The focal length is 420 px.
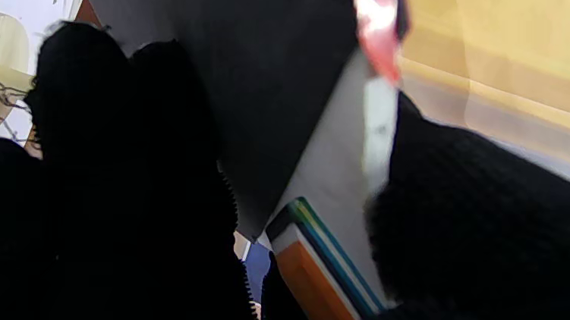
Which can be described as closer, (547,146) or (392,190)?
(392,190)

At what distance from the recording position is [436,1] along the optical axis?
1.876ft

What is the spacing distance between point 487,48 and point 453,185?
576mm

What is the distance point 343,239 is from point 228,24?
0.047m

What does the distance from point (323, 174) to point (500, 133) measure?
0.554 metres

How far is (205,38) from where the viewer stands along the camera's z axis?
89mm

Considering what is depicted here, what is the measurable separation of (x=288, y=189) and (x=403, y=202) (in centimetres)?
2.4

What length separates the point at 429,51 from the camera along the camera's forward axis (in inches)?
22.19

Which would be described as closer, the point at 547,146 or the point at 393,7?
the point at 393,7

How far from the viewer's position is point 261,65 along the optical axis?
77 millimetres

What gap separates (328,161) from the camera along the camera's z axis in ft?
0.247

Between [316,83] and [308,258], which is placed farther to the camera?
[308,258]

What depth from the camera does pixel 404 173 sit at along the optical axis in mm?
73

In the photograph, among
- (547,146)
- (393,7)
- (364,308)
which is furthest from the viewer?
(547,146)

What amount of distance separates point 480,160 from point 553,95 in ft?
1.979

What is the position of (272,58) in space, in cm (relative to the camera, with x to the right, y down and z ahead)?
(-0.2, -1.8, 7.4)

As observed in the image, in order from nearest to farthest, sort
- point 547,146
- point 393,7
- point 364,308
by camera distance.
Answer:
point 393,7, point 364,308, point 547,146

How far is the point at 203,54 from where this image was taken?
0.305 feet

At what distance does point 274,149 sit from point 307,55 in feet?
0.079

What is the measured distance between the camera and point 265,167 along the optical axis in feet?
0.299

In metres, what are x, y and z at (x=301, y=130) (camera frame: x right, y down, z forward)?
(0.003, -0.005, 0.076)

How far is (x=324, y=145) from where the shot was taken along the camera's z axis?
74mm

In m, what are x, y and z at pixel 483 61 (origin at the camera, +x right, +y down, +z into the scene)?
(0.246, -0.126, 0.576)
